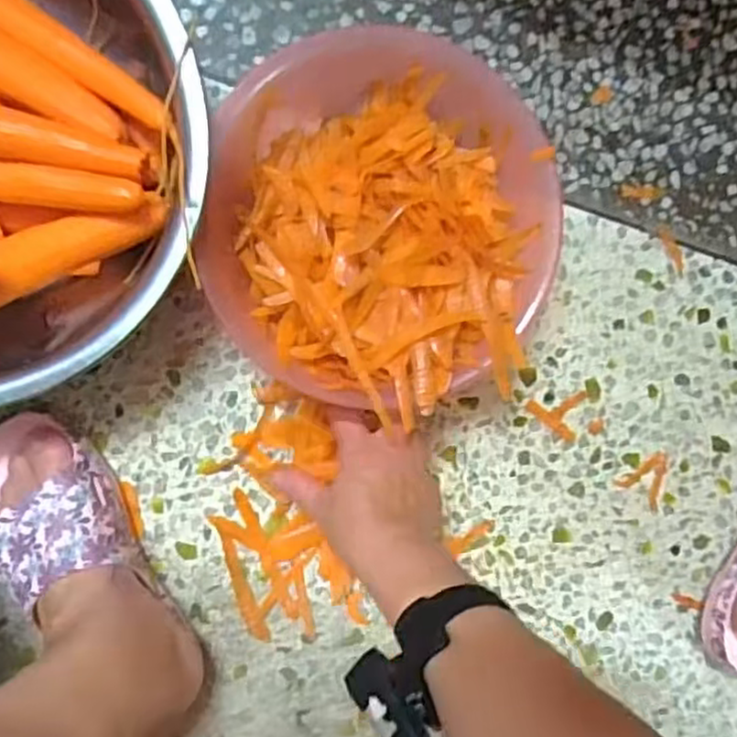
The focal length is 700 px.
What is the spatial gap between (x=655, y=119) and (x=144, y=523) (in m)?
0.54

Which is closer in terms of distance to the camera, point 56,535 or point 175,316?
point 56,535

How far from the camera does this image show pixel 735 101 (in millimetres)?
600

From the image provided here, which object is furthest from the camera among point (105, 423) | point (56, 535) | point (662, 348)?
point (662, 348)

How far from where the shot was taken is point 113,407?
1.816 ft

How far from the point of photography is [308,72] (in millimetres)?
532

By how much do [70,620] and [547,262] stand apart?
411 millimetres

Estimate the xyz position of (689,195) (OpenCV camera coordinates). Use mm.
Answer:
(275, -148, 603)

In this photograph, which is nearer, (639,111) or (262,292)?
(262,292)

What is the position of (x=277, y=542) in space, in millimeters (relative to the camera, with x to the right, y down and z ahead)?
(-74, 142, 576)

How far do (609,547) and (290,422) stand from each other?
0.30 meters

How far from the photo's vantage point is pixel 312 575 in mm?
582

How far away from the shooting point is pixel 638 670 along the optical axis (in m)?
0.63

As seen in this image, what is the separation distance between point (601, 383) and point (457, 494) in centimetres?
15.8

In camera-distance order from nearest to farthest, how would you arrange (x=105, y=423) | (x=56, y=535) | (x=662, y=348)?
(x=56, y=535) < (x=105, y=423) < (x=662, y=348)

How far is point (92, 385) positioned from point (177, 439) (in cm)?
7.7

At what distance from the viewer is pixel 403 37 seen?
488mm

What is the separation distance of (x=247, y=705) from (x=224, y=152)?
1.439 feet

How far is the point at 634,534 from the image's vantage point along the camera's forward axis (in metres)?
0.62

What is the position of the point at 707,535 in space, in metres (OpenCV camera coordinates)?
(0.301, 0.148, 0.628)

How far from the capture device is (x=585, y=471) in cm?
61.2

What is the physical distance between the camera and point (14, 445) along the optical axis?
1.692 ft

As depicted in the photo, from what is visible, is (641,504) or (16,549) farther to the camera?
(641,504)
